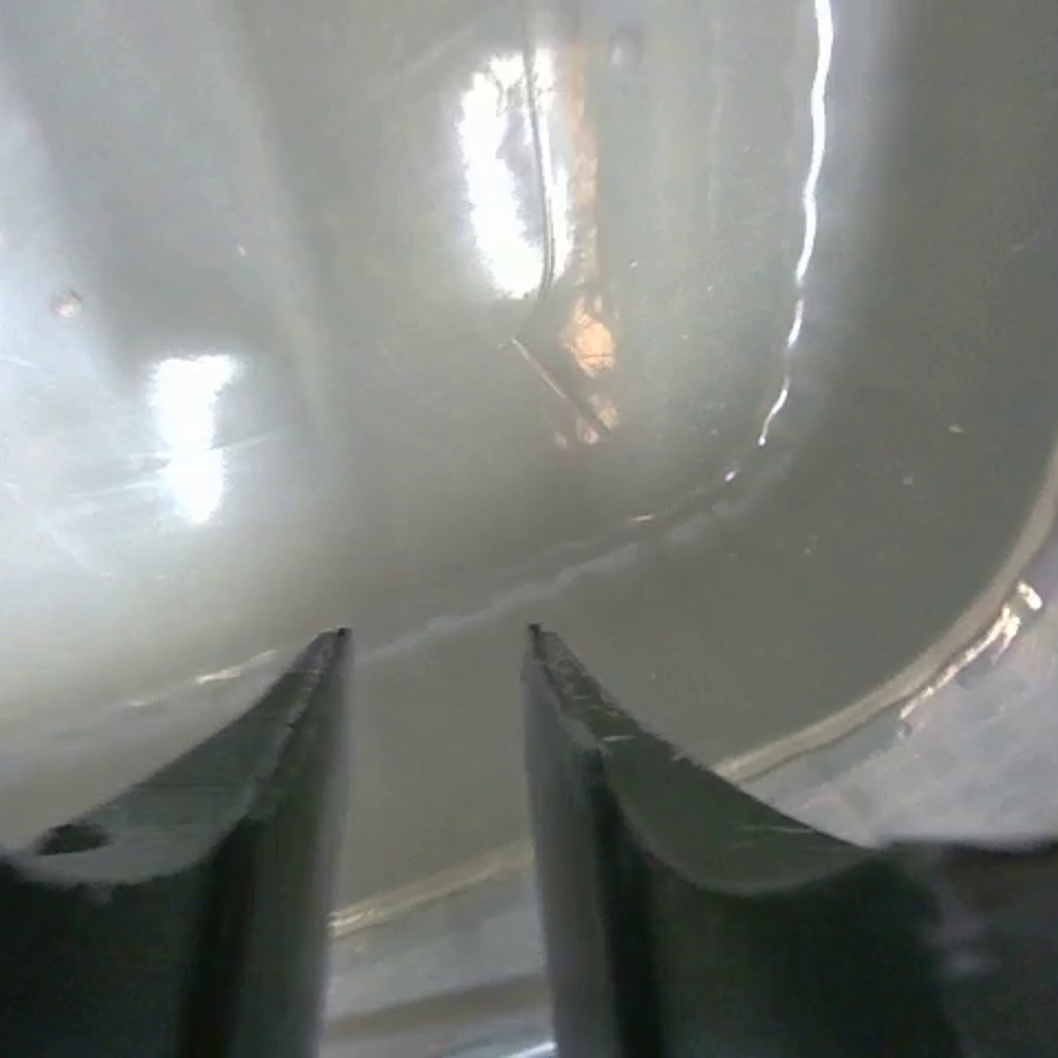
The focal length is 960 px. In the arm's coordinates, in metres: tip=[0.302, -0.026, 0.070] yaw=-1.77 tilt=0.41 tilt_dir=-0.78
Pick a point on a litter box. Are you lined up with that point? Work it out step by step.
Litter box: pixel (51, 333)
Where the gripper would land: (366, 461)
Offset right in the image ≈ -0.059 m
Offset up in the image ≈ 0.033 m
Image right, in the arm's axes = (cos(yaw), sin(yaw)) = (cos(-1.77), sin(-1.77)) = (-0.198, -0.980)
Image up, in the arm's axes = (-sin(yaw), cos(yaw)) = (0.980, -0.198)
Move = offset right * image right + offset up * image up = -0.059 * (-0.198, -0.980) + 0.033 * (0.980, -0.198) = (0.044, 0.051) m
Target = tip + move = (0.302, -0.026) + (0.044, 0.051) = (0.346, 0.025) m
Length of the move = sqrt(0.044^2 + 0.051^2) = 0.067 m
Lined up (within 0.02 m)? 0.067 >= 0.02, so no
